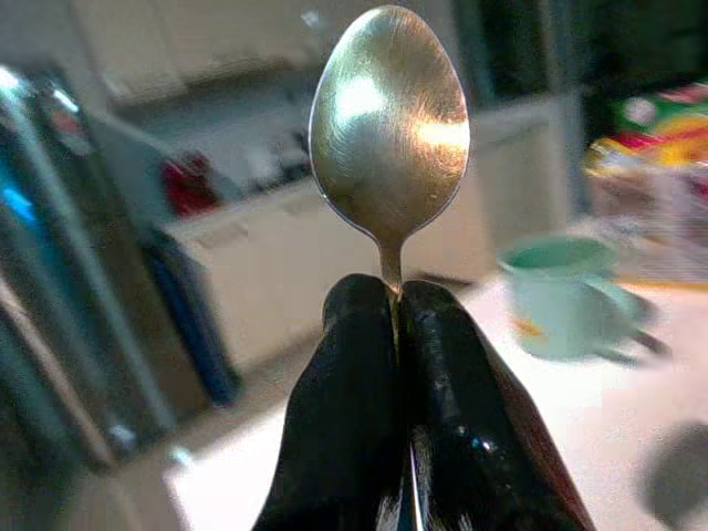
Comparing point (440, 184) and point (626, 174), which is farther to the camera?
point (626, 174)

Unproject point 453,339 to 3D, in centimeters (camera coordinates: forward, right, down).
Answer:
(6.9, 1.5, 1.2)

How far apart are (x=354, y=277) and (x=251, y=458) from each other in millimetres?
322

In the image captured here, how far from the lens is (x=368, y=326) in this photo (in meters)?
0.07

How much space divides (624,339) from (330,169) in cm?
31.1

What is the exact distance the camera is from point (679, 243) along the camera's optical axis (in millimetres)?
380

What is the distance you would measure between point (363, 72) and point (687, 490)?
27.7 centimetres

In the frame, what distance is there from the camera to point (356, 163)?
0.12 m

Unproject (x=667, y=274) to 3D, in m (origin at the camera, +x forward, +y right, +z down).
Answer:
(0.397, 0.279, 0.012)

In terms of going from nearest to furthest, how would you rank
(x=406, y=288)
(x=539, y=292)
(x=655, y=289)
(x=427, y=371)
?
(x=427, y=371) → (x=406, y=288) → (x=539, y=292) → (x=655, y=289)

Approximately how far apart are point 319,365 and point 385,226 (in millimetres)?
54

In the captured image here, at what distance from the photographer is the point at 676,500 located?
0.24 metres

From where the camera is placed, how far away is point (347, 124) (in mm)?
116

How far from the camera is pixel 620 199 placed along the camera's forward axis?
1.333 feet

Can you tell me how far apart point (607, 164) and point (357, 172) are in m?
0.39

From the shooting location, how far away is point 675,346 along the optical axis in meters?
0.35

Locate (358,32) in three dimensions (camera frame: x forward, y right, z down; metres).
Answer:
(0.118, 0.001, -0.060)

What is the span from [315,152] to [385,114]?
2.1 cm

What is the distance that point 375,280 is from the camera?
10.3 centimetres

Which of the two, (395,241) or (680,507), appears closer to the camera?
(395,241)

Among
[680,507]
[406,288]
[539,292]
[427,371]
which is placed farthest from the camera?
[539,292]

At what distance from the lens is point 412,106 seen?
117mm

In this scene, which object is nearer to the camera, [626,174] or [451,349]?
[451,349]
